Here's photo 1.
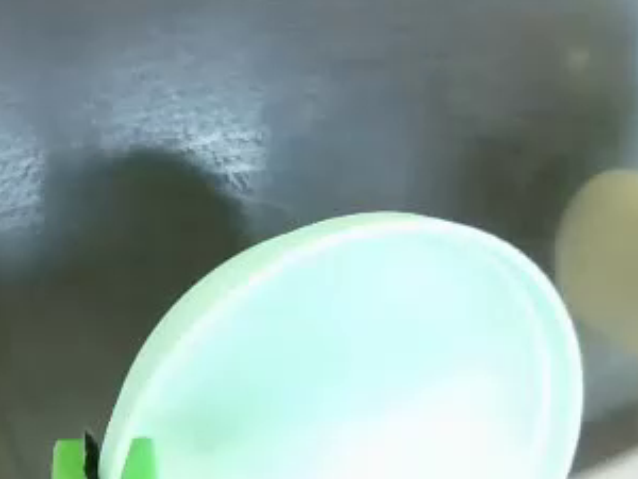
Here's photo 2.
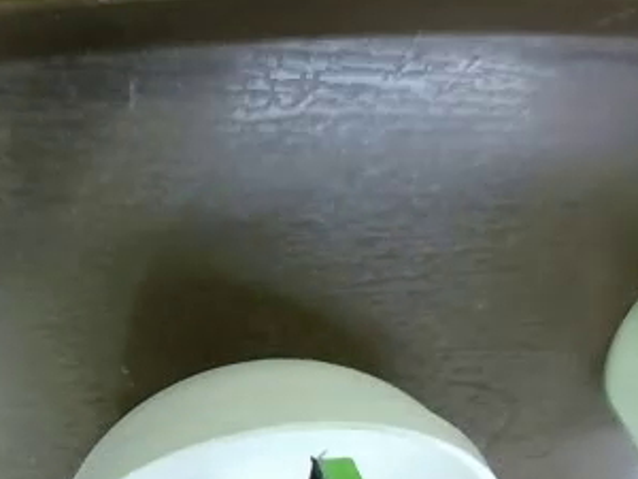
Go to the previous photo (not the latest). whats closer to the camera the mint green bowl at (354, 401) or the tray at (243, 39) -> the mint green bowl
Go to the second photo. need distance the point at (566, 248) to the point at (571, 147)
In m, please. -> about 0.029 m
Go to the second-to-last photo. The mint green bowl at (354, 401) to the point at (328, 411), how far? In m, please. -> about 0.006 m
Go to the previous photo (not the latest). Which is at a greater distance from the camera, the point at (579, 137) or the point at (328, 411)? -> the point at (579, 137)
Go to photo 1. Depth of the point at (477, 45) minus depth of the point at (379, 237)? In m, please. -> about 0.179 m
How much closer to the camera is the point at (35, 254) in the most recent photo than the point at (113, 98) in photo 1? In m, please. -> 0.107 m
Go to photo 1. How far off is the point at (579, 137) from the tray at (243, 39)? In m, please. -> about 0.167 m
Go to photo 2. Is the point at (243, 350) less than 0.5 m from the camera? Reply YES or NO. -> YES
